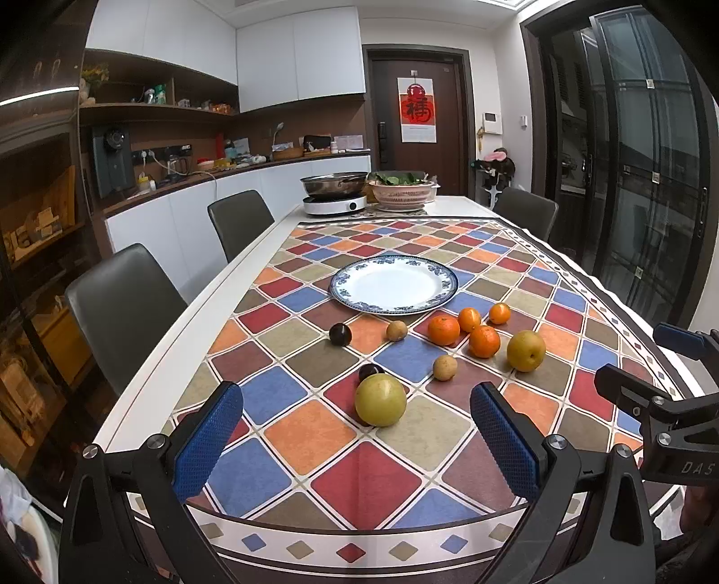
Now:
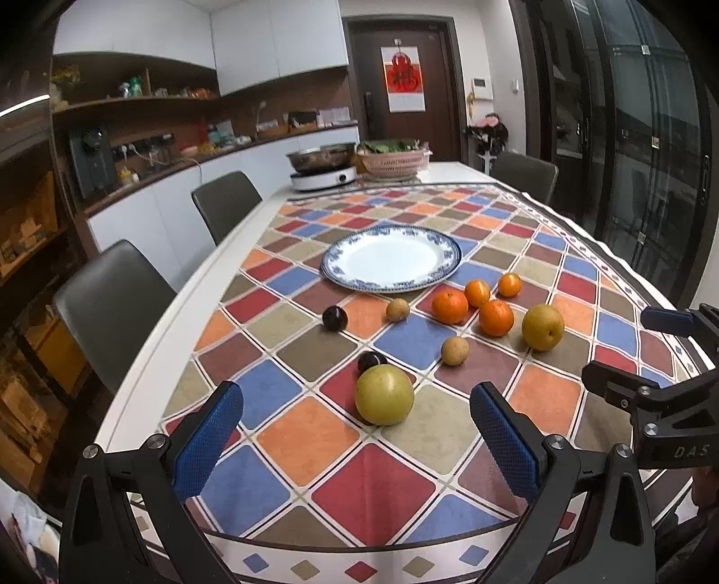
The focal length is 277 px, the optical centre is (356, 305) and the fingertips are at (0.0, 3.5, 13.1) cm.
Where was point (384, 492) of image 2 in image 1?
[375, 483]
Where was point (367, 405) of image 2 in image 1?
[365, 407]
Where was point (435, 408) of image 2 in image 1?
[424, 415]
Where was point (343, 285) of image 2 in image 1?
[349, 306]
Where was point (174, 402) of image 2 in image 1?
[186, 398]
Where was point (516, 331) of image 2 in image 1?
[501, 354]
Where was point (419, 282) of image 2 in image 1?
[418, 307]
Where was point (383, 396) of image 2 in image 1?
[379, 399]
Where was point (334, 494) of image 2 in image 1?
[330, 483]
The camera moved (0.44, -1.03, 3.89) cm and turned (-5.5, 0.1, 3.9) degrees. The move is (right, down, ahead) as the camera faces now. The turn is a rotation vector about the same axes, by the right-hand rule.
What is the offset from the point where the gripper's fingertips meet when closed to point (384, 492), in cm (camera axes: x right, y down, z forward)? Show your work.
In image 1: (375, 483)
Lens distortion: too large to triangulate
Depth: about 16.8 cm
Right of the camera: about 2.0 cm
Down from the camera: about 13.6 cm
Offset = (right, down, depth) - fingertips = (2.0, 13.6, 16.8) - (0.0, 3.5, 13.1) = (2.0, 10.1, 3.7) cm
Would the fingertips close on that exact spot? no
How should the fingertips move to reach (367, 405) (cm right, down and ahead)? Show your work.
In image 1: (365, 407)
Lens distortion: small
With the camera's turn undone = (365, 407) rotated by (5.5, -0.1, -3.9) degrees = (370, 377)
Disparity in y = 377 - 405 = -28 px
Pixels from centre = 377 - 305 = 72 px
Depth = (focal length * move down - pixels from centre * move ahead) / disparity = (277 * (-1.03) - 72 * 3.89) / (-28) = (-285.31 - 280.08) / (-28) = -565.39 / (-28) = 20.2 cm
Right of the camera: about 0.8 cm
Down from the camera: about 7.7 cm
Offset = (right, down, depth) - fingertips = (0.8, 7.7, 20.2) - (0.0, 3.5, 13.1) = (0.8, 4.2, 7.1) cm
Would the fingertips close on that exact spot? no
